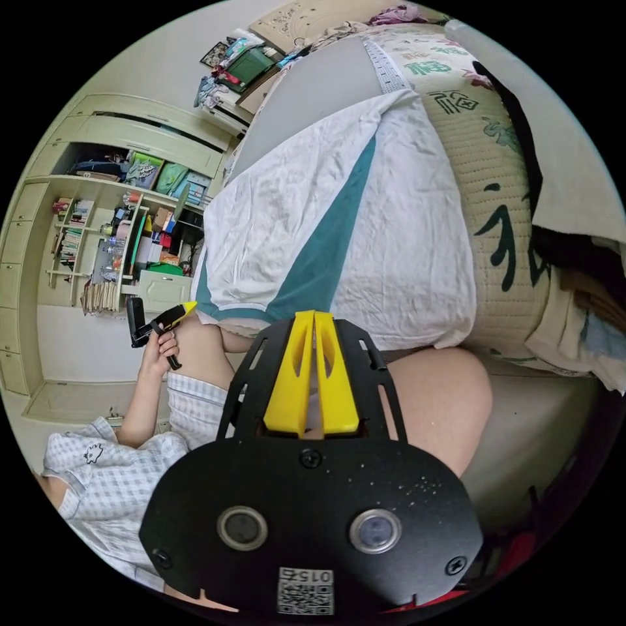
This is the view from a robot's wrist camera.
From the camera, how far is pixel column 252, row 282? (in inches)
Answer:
Approximately 14.2 in.
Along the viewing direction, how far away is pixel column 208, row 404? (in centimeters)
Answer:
Approximately 44.0 cm.
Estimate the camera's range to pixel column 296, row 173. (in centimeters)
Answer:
Approximately 30.3 cm.
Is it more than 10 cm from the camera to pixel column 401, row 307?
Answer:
Yes.
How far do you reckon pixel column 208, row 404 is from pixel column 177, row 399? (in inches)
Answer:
Approximately 4.3 in.
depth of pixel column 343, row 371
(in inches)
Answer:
Approximately 3.1 in.
